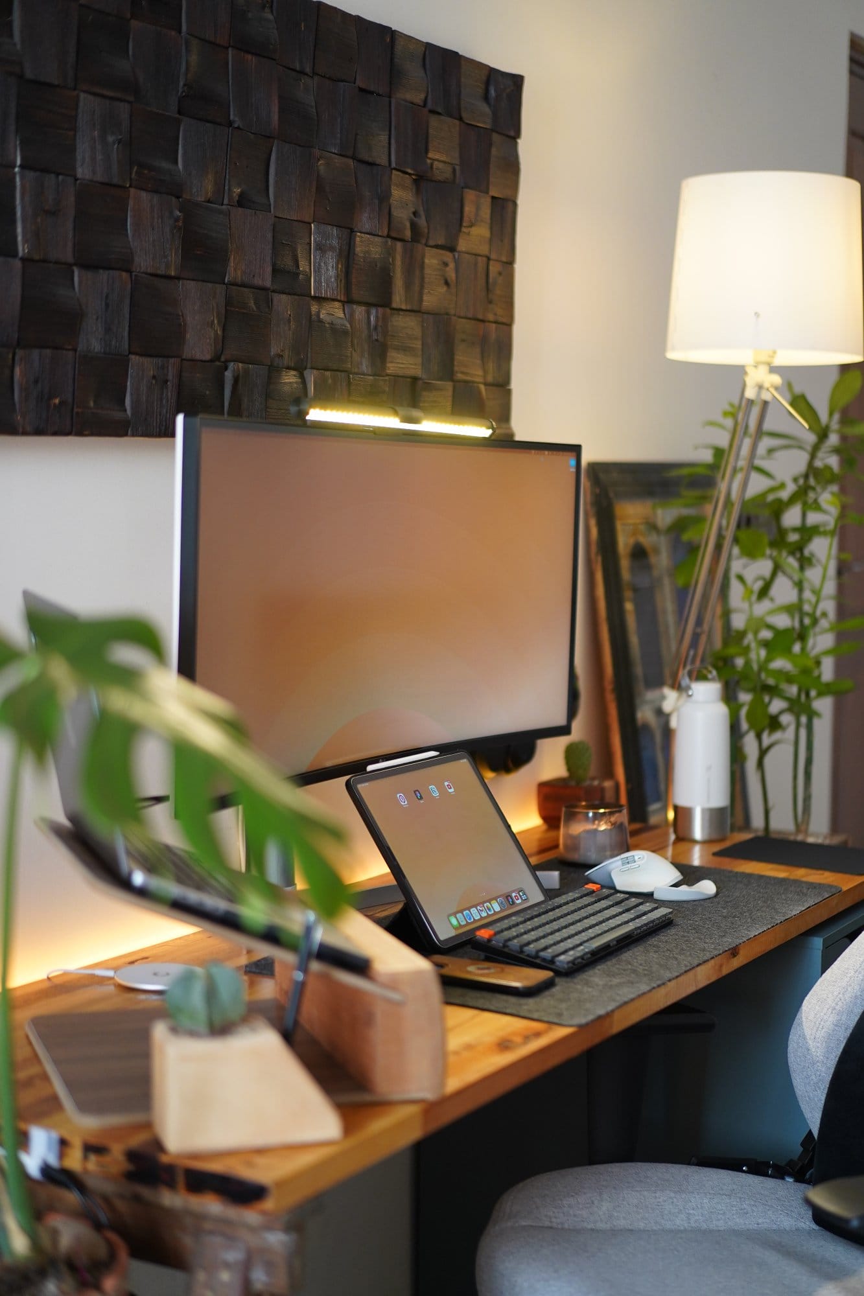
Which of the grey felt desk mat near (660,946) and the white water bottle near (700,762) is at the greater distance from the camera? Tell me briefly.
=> Probably the white water bottle.
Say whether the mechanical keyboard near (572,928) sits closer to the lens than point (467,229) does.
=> yes
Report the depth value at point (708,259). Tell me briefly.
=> It's roughly 2.85 m from the lens.
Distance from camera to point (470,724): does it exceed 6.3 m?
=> no
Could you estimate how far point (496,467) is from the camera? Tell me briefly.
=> Roughly 2.63 m from the viewpoint.
